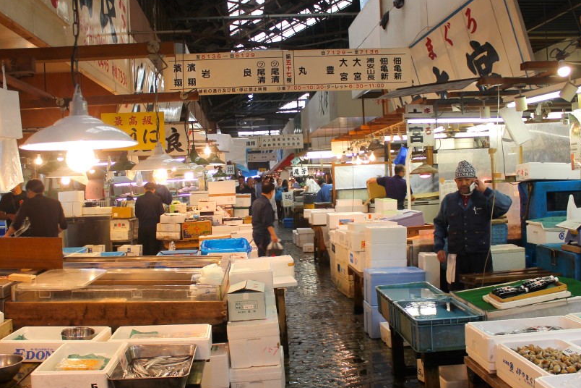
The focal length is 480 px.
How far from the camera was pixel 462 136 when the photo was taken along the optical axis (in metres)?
11.6

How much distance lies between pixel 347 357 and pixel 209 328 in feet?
10.4

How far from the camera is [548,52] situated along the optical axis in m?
8.44

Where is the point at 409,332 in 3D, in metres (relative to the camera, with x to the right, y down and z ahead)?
(1.07, 1.25, 4.41)

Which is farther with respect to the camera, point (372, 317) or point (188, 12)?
point (188, 12)

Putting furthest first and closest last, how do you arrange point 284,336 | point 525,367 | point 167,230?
1. point 167,230
2. point 284,336
3. point 525,367

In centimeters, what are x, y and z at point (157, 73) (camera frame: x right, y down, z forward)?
(-126, -114, 454)

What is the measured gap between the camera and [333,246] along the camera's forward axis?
33.3ft

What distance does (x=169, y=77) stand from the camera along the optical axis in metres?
7.25

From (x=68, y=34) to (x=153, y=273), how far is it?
3.17 metres

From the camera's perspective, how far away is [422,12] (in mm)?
8616

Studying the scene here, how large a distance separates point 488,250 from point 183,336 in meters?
4.20

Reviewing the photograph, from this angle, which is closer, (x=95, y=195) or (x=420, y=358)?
(x=420, y=358)

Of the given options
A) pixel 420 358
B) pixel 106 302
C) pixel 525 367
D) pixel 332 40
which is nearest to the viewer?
pixel 525 367

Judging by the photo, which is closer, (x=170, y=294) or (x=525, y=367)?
(x=525, y=367)

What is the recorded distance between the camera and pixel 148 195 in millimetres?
10284

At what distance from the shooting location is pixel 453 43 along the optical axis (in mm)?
7359

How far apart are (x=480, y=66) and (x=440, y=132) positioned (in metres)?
5.10

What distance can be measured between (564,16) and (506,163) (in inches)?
226

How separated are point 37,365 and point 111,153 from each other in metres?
6.72

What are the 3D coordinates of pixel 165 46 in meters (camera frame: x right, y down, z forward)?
(-1.07, -1.25, 4.09)

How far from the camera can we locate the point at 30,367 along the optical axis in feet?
10.0

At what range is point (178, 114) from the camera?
1454 cm
